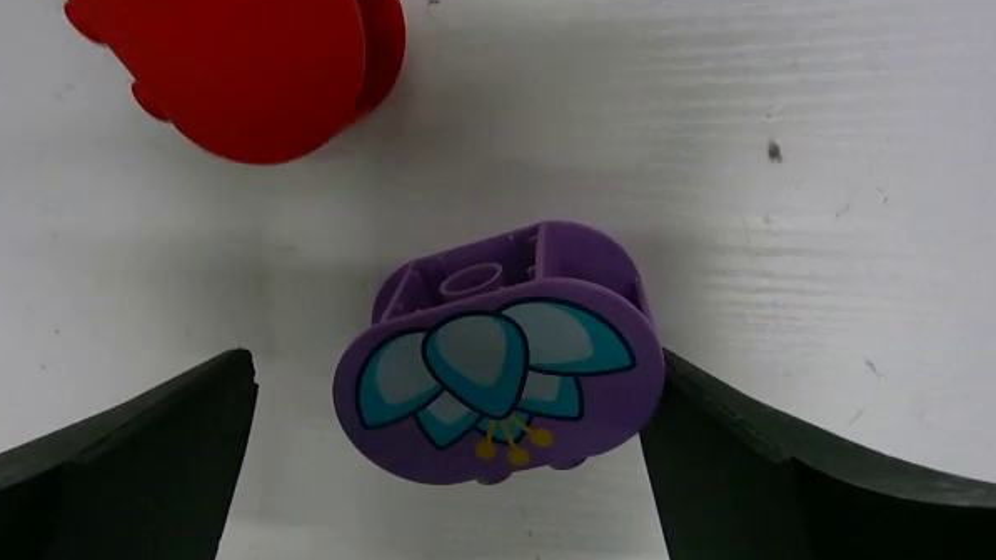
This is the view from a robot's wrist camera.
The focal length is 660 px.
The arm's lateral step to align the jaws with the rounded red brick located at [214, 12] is 0.03 metres to the left.
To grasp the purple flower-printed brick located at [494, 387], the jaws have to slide right.
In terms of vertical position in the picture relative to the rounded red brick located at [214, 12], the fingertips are further down.
